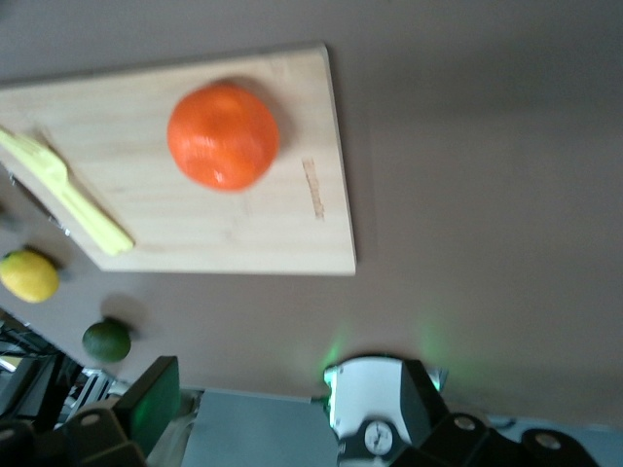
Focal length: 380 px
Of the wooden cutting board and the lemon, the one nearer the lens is the wooden cutting board.
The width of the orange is seven centimetres.
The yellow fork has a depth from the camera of thirty-seven centimetres.
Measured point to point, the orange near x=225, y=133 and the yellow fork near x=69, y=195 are twenty-three centimetres apart.
